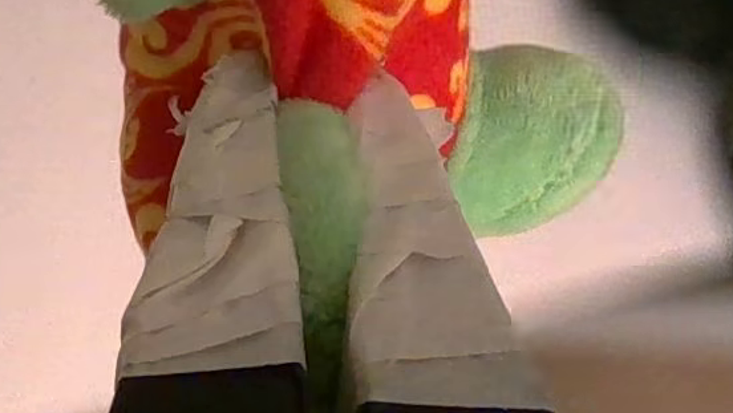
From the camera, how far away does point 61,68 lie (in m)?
0.349

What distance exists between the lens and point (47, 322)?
1.086 ft

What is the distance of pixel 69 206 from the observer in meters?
0.343

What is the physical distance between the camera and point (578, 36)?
0.538 meters

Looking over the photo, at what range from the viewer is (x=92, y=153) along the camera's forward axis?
1.150 feet

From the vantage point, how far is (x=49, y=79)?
346mm
